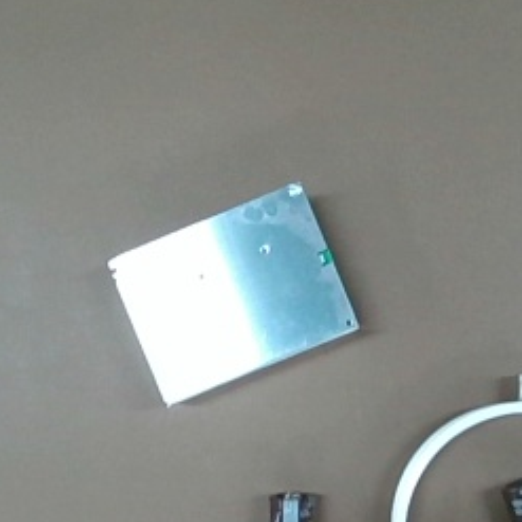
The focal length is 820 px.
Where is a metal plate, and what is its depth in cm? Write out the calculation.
Position in the image: (235, 292)
Edges: (138, 333), (330, 255)
Apparent size = √((330 - 138)² + (333 - 255)²) = 207 px
True size ≈ 12.9 cm
Distance = focal length · true size / apparent size = 820 · 12.9 / 207 = 51.1 cm
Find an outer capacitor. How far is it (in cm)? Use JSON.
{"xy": [292, 508], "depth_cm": 52.0}
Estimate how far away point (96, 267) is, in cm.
55.0
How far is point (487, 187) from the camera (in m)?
0.538
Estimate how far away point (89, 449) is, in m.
0.554
